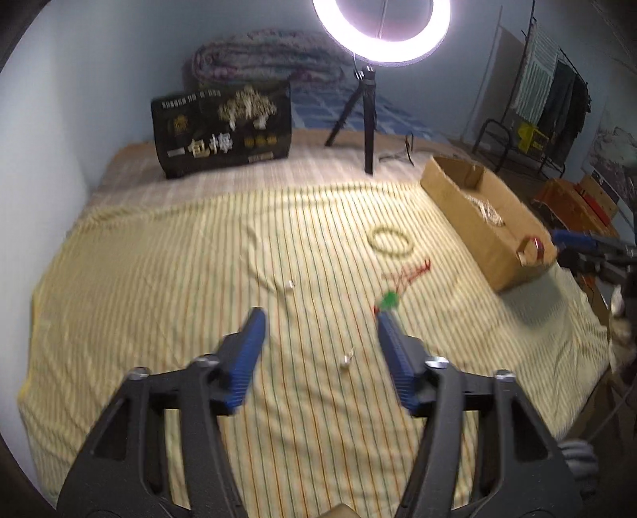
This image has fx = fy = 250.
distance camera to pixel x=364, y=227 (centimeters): 32.3
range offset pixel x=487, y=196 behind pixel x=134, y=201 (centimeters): 11.4
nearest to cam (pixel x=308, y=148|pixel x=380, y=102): pixel x=308, y=148
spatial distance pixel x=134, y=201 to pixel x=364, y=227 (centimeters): 36.3
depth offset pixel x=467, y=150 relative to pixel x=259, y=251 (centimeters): 144.7
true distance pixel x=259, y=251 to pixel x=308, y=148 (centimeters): 29.6
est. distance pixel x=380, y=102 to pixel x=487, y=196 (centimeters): 88.0
